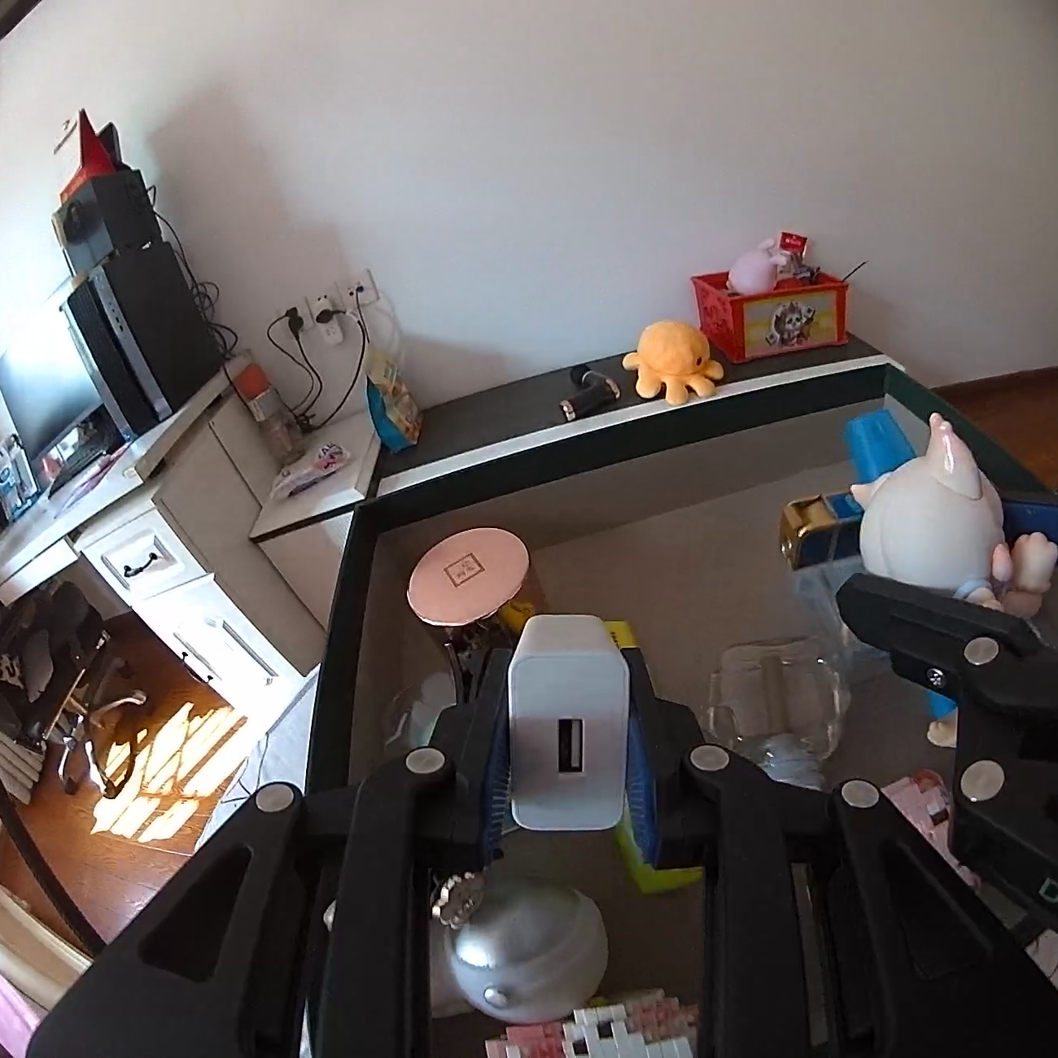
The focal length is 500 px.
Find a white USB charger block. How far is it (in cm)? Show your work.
Position in the image: (570, 681)
Opposite edges: (509, 723), (627, 723)
Apparent span = 627 - 509 = 118 px
Physical span ~ 2.3 cm
Depth = focal length * physical span / apparent span = 500 * 2.3 / 118 = 9.7 cm
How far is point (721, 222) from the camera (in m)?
1.021
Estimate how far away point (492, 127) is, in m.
0.822
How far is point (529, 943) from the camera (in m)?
0.089
